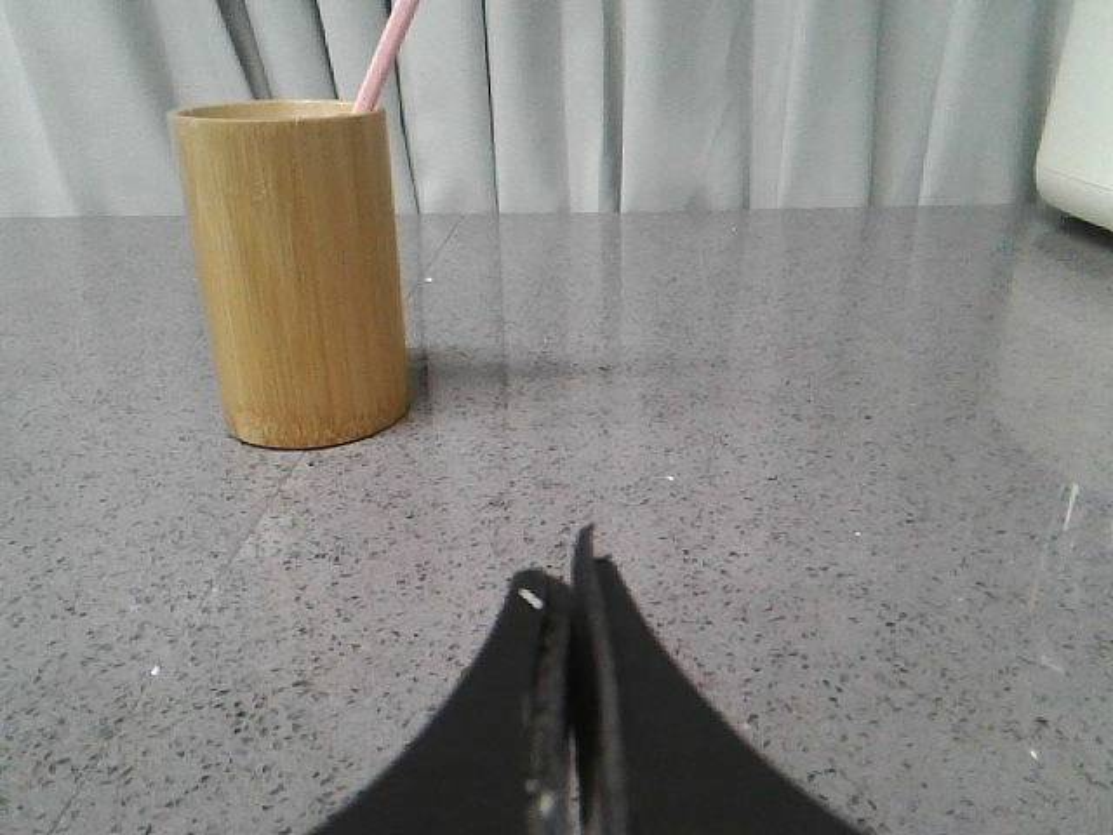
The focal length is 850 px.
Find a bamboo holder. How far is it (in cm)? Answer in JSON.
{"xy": [294, 270], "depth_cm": 32.5}
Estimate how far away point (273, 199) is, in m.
0.31
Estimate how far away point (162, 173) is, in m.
0.77
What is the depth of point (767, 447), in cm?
34.7
